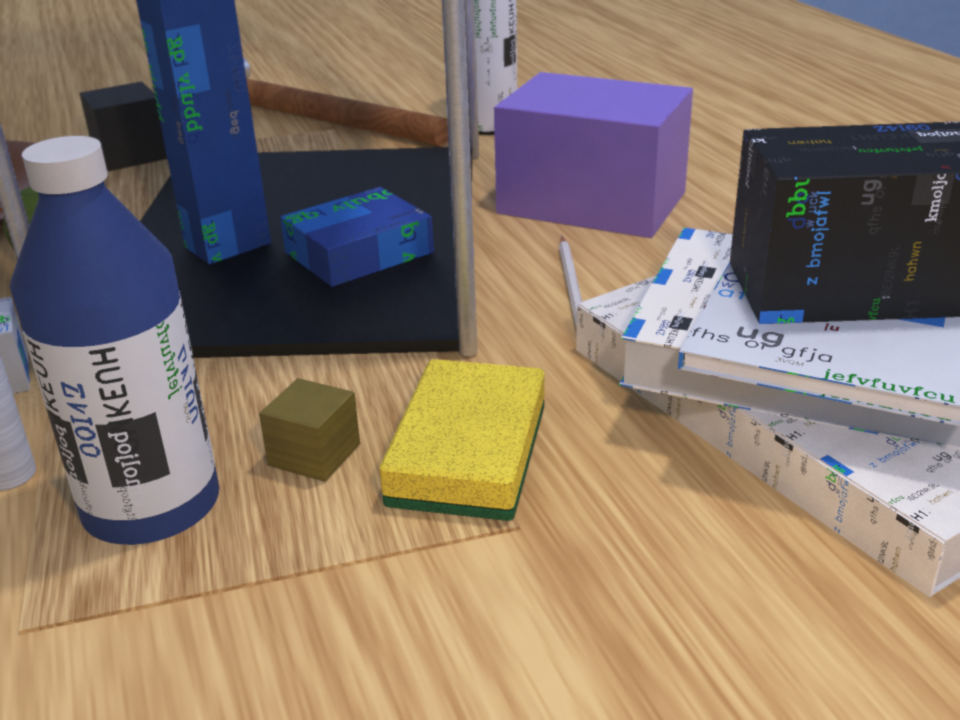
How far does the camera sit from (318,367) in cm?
61.4

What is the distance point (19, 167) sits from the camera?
88.7 centimetres

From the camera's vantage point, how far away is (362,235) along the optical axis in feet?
2.23

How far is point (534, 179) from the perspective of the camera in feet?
2.52

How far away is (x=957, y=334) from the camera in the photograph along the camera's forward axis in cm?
49.3

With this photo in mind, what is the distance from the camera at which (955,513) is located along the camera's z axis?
1.457 feet

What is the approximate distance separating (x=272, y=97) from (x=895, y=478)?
721 millimetres

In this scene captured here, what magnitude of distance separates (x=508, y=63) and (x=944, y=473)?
1.873 ft

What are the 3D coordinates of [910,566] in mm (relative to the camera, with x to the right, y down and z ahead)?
(185, 89, 450)

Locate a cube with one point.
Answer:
[125, 124]

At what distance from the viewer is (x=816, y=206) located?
474 millimetres

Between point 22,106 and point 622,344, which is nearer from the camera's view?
point 622,344

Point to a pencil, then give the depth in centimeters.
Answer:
[570, 276], 69.1 centimeters

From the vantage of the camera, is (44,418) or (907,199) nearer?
(907,199)

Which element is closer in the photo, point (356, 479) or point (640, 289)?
point (356, 479)

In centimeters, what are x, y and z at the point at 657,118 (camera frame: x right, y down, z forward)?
(12.2, -16.5, 72.0)

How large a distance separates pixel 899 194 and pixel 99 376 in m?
0.36

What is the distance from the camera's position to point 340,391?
0.53 m

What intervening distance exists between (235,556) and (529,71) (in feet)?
2.47
